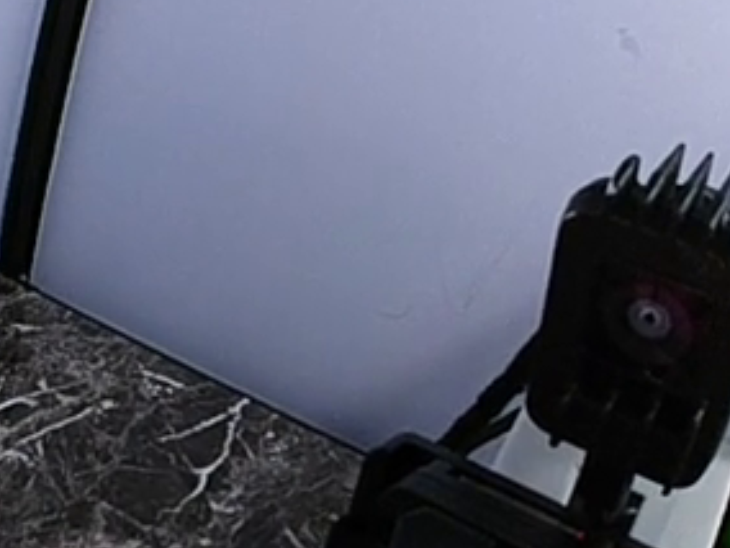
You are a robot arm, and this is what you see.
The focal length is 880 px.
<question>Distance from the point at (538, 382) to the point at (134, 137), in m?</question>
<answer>~0.747 meters</answer>
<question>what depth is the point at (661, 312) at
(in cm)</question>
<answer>~13.2 centimeters</answer>
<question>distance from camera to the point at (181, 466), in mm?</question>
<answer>~635 millimeters</answer>
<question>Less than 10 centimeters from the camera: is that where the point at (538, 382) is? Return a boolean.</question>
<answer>false</answer>
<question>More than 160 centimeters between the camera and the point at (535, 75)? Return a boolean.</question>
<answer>false</answer>
